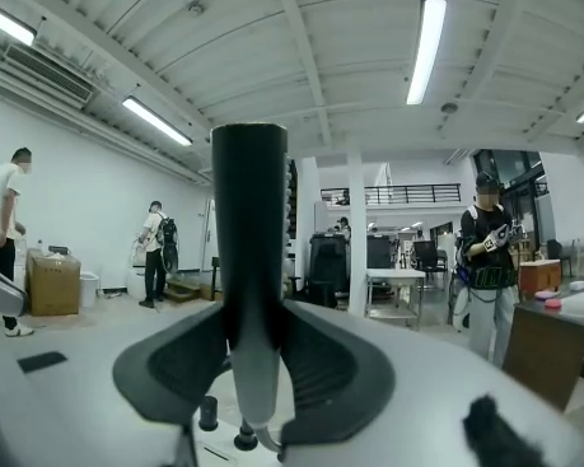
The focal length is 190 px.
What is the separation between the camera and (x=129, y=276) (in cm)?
263.5

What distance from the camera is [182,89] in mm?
1771

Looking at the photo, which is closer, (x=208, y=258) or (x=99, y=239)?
(x=99, y=239)

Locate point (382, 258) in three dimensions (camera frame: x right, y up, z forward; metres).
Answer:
(1.472, -0.428, 3.103)

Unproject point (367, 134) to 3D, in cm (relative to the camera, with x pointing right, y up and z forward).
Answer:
(129.9, 159.8, 291.4)

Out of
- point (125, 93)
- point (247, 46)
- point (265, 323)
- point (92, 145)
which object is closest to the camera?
point (265, 323)

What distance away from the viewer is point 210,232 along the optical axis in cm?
513.7

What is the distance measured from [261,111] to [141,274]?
3360 millimetres

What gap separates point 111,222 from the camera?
247.0 centimetres

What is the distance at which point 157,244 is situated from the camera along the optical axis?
99.25 inches

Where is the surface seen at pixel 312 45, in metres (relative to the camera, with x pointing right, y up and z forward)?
(0.286, 1.795, 1.374)

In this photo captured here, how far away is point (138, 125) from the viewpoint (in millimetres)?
2291

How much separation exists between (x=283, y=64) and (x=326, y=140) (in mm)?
1416

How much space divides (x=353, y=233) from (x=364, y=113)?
173.0 centimetres

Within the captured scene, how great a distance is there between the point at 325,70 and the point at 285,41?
56.6 centimetres

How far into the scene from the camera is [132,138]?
2.530 meters

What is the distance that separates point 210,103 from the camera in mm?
2115

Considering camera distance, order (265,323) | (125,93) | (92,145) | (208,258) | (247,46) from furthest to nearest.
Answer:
(208,258) → (92,145) → (125,93) → (247,46) → (265,323)

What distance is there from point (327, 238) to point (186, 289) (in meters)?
2.800

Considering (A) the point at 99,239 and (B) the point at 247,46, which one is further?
(A) the point at 99,239

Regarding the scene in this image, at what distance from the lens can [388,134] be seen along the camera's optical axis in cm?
283.7

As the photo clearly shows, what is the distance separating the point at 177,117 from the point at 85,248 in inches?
104.47
